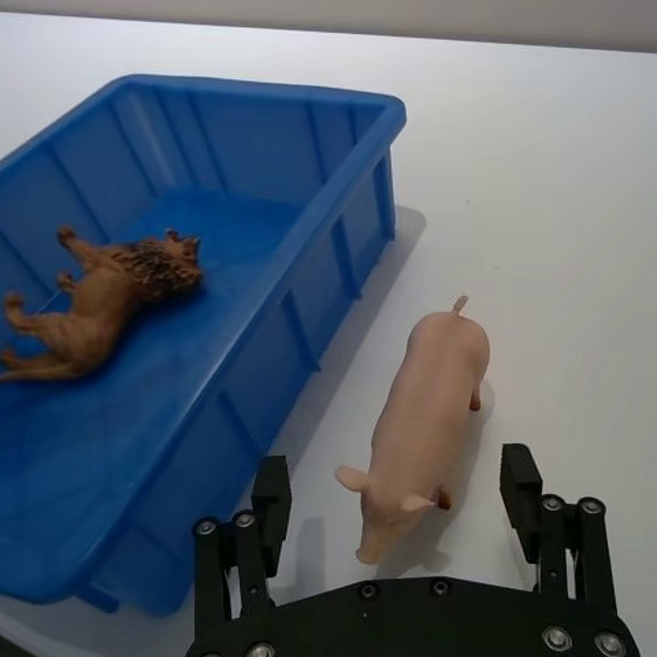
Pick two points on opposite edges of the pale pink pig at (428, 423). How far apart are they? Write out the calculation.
True span ≈ 9.0 cm
Opposite edges: (357, 556), (481, 326)
Span in pixels = √((481 − 357)² + (556 − 326)²) = 261 px
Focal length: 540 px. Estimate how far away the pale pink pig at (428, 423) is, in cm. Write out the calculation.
Depth = focal length × true span ÷ span in pixels = 540 × 9.0 ÷ 261 = 18.6 cm
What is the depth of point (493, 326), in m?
0.256
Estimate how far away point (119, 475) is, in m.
0.145
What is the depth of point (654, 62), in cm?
39.5
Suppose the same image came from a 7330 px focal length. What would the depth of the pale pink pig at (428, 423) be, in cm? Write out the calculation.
Depth = focal length × true span ÷ span in pixels = 7330 × 9.0 ÷ 261 = 252.8 cm
